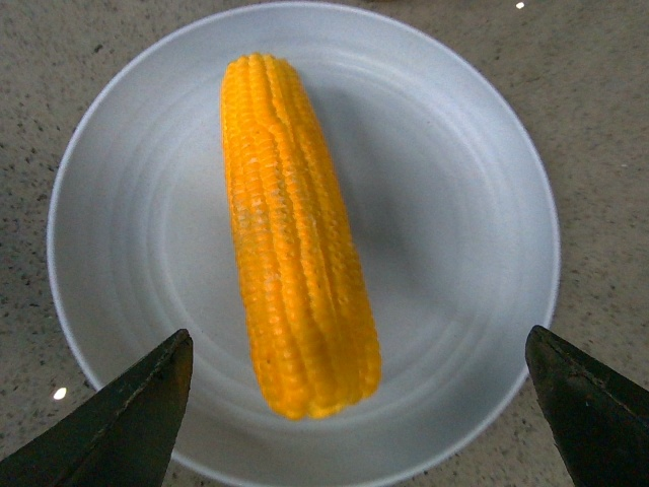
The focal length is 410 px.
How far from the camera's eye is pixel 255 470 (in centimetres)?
15.9

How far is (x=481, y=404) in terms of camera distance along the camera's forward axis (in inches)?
6.82

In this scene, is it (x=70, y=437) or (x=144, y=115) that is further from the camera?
(x=144, y=115)

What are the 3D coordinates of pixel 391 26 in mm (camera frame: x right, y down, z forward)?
(35, -115, 209)

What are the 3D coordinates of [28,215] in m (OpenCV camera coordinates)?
(-0.139, -0.015, 0.188)

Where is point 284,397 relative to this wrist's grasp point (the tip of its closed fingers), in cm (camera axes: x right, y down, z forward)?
(-2.2, 3.0, 4.2)

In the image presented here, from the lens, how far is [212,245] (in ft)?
0.623

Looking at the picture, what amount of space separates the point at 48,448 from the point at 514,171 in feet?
0.688

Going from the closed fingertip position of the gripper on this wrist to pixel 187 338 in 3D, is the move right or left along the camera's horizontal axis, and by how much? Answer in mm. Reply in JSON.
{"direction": "left", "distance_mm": 41}

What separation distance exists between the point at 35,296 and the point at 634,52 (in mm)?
381

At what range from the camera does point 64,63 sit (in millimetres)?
209

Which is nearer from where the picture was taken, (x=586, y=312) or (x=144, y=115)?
(x=144, y=115)

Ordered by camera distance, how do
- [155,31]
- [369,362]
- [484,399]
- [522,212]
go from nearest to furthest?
[369,362]
[484,399]
[522,212]
[155,31]

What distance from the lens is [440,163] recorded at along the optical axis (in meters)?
0.216

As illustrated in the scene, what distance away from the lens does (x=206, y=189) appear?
196 mm

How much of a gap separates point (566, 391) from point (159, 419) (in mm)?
86

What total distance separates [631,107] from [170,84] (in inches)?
10.95

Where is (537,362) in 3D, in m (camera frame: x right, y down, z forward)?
(0.051, 0.027, 0.096)

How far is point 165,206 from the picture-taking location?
191mm

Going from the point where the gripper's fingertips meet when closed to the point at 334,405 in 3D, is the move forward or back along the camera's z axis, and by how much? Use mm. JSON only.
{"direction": "forward", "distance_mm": 42}

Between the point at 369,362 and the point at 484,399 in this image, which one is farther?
the point at 484,399

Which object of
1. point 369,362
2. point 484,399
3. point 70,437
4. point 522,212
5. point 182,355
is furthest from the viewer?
point 522,212

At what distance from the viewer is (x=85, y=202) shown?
0.175 metres

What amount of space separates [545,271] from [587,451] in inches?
4.78

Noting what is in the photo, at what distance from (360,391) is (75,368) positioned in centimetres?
12.5

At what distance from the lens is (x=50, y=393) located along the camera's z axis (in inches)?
6.71

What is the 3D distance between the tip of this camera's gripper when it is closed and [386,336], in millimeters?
95
